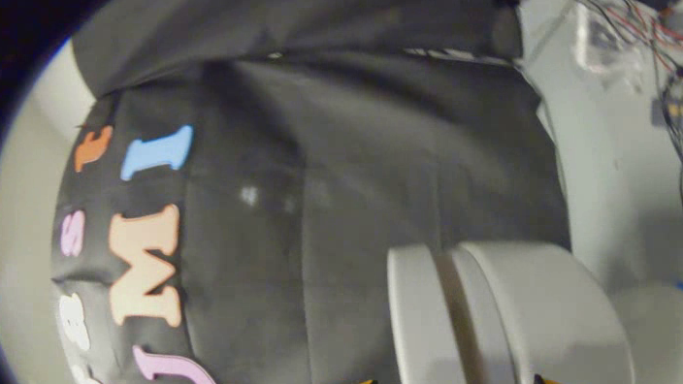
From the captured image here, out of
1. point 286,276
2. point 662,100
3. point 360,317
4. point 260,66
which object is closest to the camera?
point 662,100

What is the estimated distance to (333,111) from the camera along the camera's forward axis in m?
0.91

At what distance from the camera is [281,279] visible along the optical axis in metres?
0.76

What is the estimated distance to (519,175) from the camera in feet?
2.24

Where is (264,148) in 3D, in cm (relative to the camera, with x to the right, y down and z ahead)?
(-23.1, -14.9, 91.0)

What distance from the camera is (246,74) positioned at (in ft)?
3.49

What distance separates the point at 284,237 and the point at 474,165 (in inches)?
20.10

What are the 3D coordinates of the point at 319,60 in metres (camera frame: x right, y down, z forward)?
(-0.118, -0.521, 1.027)

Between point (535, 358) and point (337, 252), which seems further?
point (337, 252)

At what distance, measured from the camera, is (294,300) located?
28.95 inches

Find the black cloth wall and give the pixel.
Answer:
[374, 180]

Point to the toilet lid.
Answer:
(427, 365)

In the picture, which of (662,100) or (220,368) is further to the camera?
(220,368)

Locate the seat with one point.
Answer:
(486,355)

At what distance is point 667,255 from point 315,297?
0.74 meters

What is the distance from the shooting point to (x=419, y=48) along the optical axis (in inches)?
38.53

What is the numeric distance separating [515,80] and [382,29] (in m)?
0.49

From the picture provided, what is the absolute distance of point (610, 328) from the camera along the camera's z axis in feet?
0.42

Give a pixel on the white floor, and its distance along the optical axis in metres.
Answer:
(617,180), 0.434 metres

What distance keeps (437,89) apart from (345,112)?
0.859 ft

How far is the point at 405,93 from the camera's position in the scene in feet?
2.84
